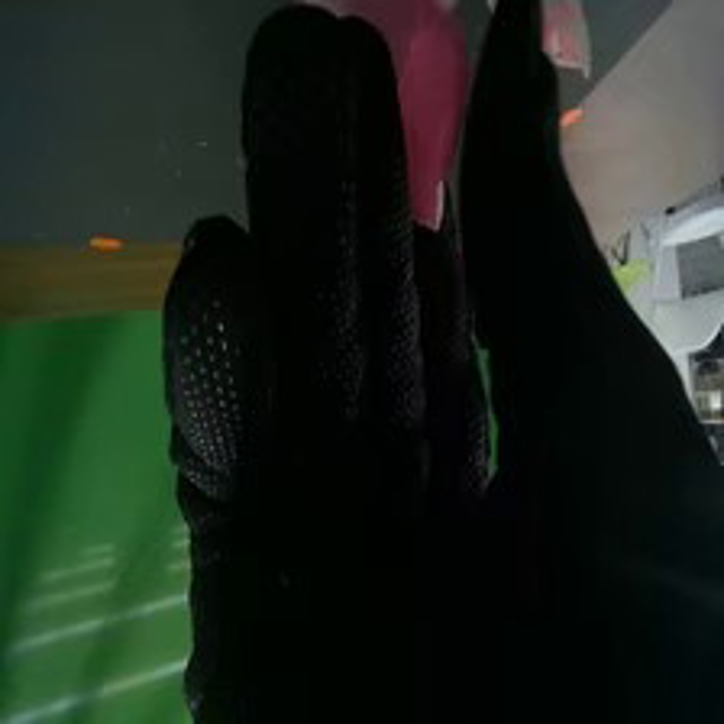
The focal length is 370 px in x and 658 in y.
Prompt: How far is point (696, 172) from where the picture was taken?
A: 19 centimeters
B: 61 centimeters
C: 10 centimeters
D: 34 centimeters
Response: D

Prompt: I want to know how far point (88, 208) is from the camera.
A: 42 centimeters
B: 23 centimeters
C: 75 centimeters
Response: B

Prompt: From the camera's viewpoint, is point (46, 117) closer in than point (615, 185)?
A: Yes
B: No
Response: A

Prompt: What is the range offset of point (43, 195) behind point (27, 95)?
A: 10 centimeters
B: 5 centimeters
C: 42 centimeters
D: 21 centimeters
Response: B

